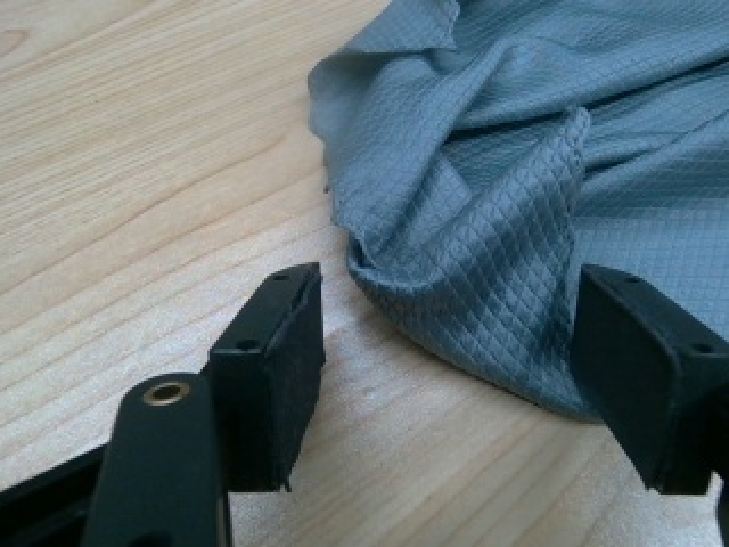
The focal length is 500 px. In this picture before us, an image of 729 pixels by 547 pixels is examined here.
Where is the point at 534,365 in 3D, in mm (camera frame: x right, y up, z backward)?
(31, -17, -88)

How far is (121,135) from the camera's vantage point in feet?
0.487

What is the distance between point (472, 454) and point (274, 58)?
13.6 cm

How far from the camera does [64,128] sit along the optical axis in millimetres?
151

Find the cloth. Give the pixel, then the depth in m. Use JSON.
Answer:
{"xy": [465, 240], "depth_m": 0.085}

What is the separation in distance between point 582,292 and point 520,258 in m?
0.012

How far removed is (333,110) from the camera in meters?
0.141

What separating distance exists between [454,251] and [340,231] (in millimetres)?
47

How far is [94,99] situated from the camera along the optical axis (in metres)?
0.157

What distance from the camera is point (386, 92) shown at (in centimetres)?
12.4

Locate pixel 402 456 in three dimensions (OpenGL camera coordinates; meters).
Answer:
(0.008, -0.036, -0.098)

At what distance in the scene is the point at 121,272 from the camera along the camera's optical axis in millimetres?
124

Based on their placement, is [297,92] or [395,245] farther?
[297,92]

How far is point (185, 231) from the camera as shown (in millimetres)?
129

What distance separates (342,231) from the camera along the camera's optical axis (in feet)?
0.416

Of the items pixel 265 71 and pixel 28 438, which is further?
pixel 265 71

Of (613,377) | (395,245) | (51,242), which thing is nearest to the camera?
(613,377)

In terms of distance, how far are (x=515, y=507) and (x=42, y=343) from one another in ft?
0.351
